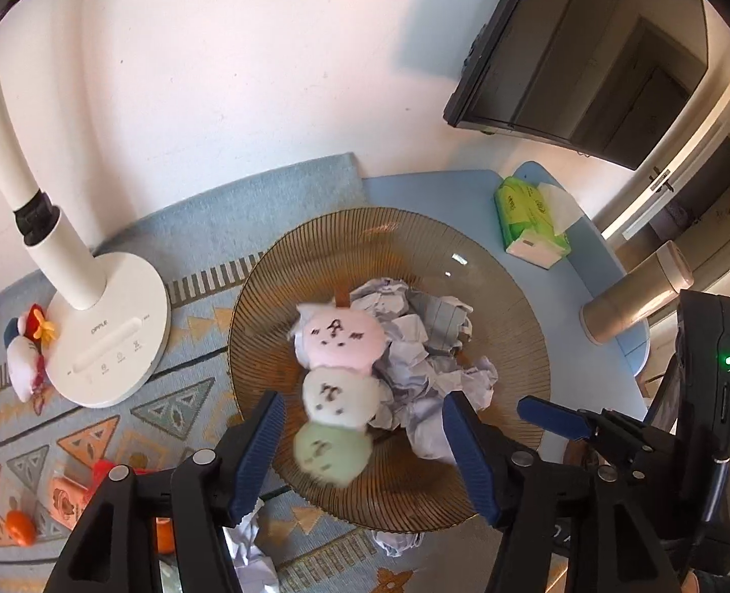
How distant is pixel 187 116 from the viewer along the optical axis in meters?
0.21

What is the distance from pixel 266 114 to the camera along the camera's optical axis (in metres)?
0.26

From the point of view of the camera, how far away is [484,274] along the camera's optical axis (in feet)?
0.97

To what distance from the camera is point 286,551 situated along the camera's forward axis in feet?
0.59

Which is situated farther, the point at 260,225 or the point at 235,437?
the point at 260,225

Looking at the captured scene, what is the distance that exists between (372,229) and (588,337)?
1.237ft

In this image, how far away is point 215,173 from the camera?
28.4 centimetres

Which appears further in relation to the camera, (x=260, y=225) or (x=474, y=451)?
(x=260, y=225)

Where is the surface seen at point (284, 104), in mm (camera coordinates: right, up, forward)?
(-78, 190, 257)

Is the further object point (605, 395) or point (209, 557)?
point (605, 395)

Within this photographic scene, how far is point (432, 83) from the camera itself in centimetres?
30.7

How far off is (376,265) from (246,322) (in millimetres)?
146

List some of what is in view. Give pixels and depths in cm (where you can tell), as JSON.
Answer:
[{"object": "green tissue pack", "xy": [531, 215], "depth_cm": 39.3}, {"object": "white desk lamp", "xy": [110, 332], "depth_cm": 20.9}, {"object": "beige tumbler", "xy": [632, 302]}, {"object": "ribbed amber glass plate", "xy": [506, 302]}, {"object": "plush dango skewer", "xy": [339, 377], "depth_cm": 18.6}, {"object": "patterned mat", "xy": [171, 418], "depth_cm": 20.8}]

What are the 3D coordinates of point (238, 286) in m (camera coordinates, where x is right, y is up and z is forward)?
(-0.122, 0.010, 0.284)

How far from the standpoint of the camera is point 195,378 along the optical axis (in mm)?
231

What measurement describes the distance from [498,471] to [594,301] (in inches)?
17.92

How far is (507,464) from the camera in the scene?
0.07m

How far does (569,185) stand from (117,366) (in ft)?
3.85
